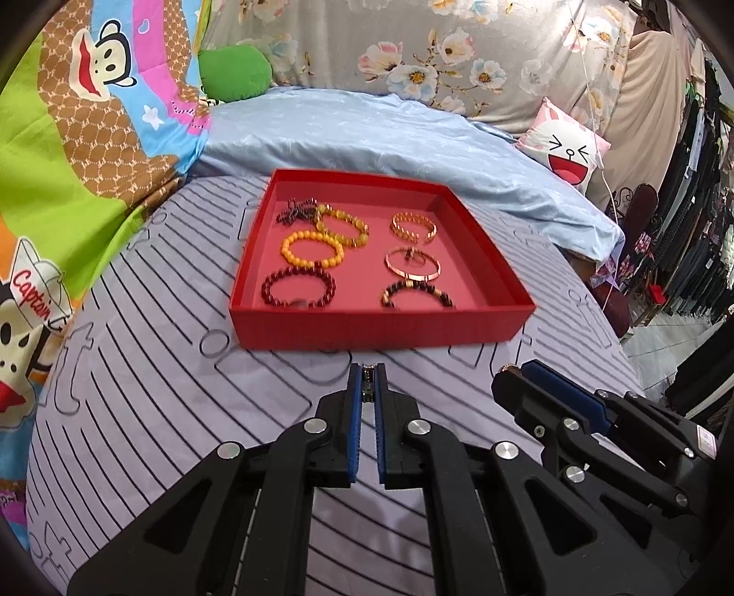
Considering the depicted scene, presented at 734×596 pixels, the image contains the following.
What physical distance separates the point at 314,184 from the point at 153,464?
351 millimetres

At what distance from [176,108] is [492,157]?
2.748 ft

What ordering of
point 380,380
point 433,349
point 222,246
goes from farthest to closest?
1. point 222,246
2. point 433,349
3. point 380,380

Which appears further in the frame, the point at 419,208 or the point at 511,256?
the point at 419,208

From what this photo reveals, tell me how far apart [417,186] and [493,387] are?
316 millimetres

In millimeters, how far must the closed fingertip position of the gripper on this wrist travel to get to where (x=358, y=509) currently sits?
95

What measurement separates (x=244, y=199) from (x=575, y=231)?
0.741 meters

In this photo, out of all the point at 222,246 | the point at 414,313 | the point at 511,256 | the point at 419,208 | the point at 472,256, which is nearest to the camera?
the point at 414,313

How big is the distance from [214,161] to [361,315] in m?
0.478

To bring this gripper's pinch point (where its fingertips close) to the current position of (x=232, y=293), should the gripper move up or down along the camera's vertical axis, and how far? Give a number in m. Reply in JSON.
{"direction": "up", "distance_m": 0.038}

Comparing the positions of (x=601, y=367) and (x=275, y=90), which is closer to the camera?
(x=601, y=367)

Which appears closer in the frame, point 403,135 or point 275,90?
point 403,135

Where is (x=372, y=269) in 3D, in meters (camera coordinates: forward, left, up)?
(0.287, -0.006, 0.029)

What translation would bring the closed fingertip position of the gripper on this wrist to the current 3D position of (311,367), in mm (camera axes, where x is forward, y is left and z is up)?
(71, 41, -17)

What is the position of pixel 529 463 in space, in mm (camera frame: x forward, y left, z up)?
(57, -44, -45)

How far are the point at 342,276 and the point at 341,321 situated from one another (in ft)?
0.320

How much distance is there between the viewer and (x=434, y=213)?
399 millimetres

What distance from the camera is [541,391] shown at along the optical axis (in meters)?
0.100

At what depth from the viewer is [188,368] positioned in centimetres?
17.8

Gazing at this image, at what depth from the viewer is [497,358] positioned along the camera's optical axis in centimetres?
23.4

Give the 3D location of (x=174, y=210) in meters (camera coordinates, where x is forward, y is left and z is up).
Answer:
(0.312, 0.269, 0.121)

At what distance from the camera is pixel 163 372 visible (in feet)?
0.555

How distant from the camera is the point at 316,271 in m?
0.265

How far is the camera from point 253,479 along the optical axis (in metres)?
0.063

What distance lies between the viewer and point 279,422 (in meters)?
0.168

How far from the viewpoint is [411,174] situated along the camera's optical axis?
508 mm

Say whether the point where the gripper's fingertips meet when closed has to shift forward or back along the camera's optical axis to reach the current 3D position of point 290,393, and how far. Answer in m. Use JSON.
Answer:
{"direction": "forward", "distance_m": 0.054}
